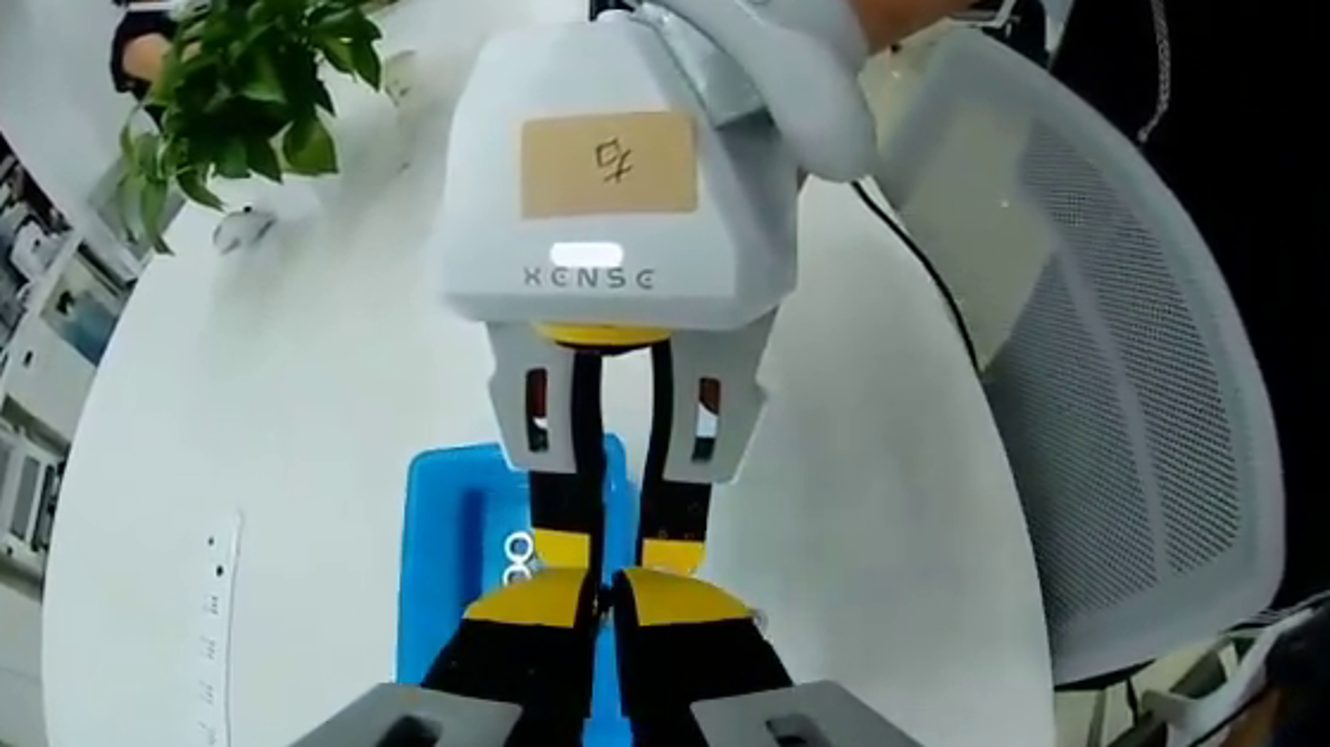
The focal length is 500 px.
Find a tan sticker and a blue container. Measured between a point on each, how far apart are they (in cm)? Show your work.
Tan sticker: at (588, 162), depth ≈ 6.8 cm
Blue container: at (467, 500), depth ≈ 29.6 cm
Offset in the image plane ≈ 15.0 cm
Depth offset = 29.6 - 6.8 = 22.8 cm
Distance = sqrt(offset in the image plane^2 + depth offset^2) = sqrt(15.0^2 + 22.8^2) = 27.3 cm
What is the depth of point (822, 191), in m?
0.38
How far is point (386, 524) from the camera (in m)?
0.30
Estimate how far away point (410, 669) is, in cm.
20.3
